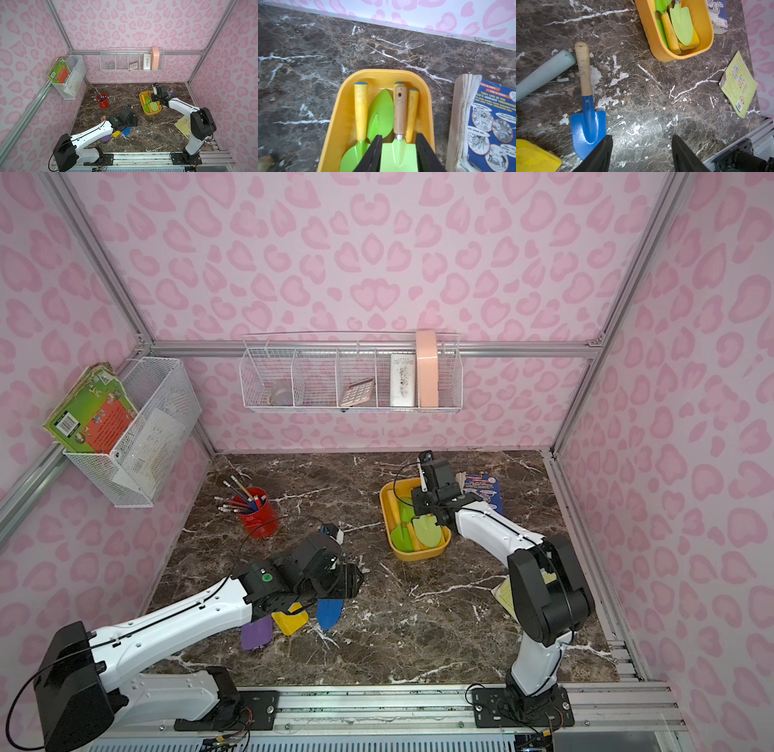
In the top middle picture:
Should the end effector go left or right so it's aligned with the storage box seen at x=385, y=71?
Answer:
left
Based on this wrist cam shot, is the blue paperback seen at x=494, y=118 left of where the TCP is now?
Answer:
no
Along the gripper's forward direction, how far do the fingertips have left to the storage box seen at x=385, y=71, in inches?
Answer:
approx. 4.5 in
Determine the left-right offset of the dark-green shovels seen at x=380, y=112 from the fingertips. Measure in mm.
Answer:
left: 34 mm
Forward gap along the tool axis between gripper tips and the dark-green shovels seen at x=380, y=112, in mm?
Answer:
approx. 90 mm
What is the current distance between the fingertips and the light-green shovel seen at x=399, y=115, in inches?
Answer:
approx. 3.1 in
